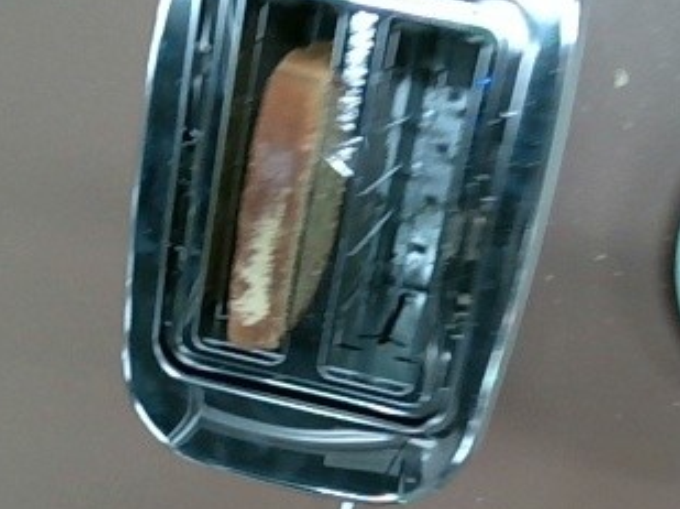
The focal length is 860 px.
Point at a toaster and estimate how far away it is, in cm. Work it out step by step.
Location: (192, 95)
Opposite edges: (131, 238), (529, 285)
Size in pixels = sqrt((529 - 131)^2 + (285 - 238)^2) = 401 px
Physical size ≈ 15.5 cm
Depth = focal length * physical size / size in pixels = 860 * 15.5 / 401 = 33.2 cm
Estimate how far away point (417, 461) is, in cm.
34.8
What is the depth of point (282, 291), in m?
0.29
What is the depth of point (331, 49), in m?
0.31
